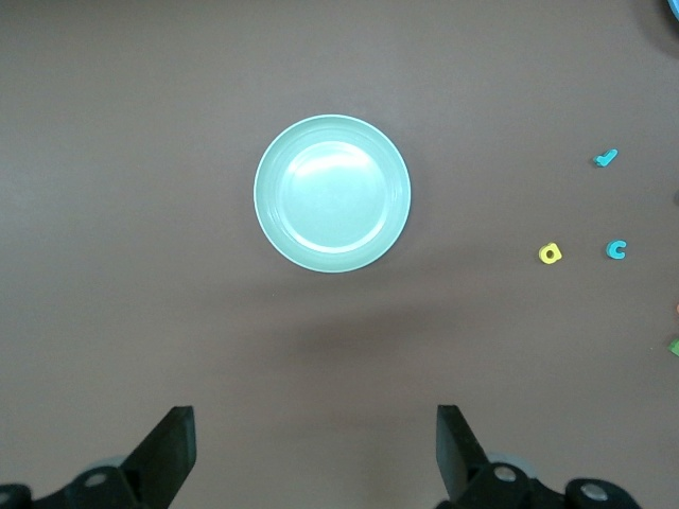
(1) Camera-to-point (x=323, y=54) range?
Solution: ~51.0 centimeters
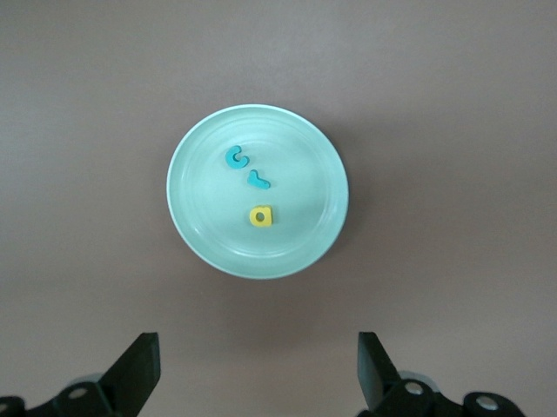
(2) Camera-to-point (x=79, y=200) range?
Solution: ~39.8 centimeters
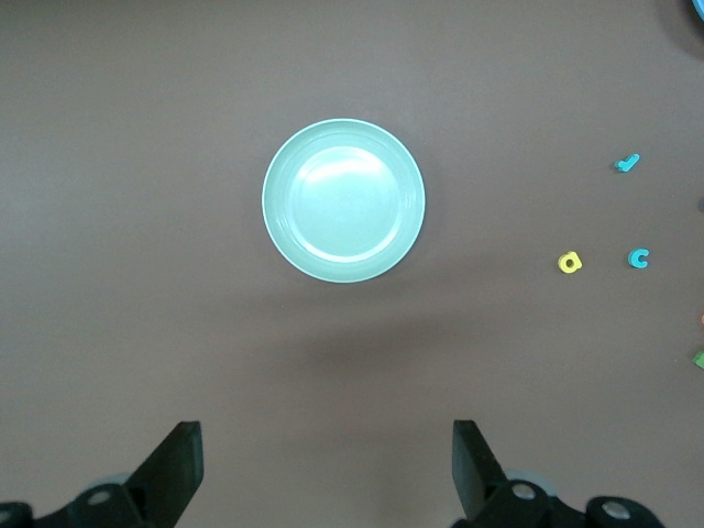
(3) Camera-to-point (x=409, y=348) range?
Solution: ~57.0 centimeters
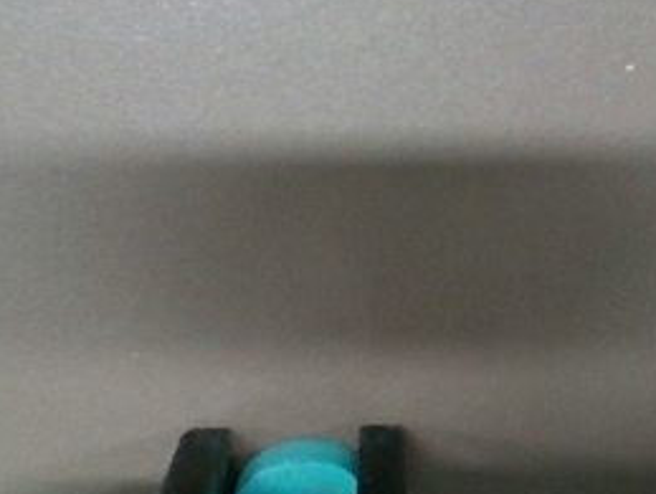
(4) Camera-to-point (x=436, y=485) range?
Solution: ~16.4 centimeters
